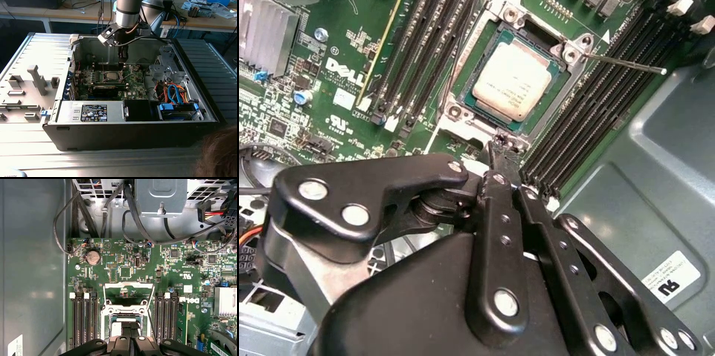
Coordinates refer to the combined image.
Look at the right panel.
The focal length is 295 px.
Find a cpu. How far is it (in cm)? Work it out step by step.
Location: (516, 77)
Endpoints: (494, 108), (532, 51)
Apparent span = √((532 - 494)² + (108 - 51)²) = 69 px
True span ≈ 4.3 cm
Depth = focal length · true span / apparent span = 295 · 4.3 / 69 = 18.4 cm
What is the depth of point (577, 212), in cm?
22.5
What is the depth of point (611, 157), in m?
0.216
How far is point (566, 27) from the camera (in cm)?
18.4
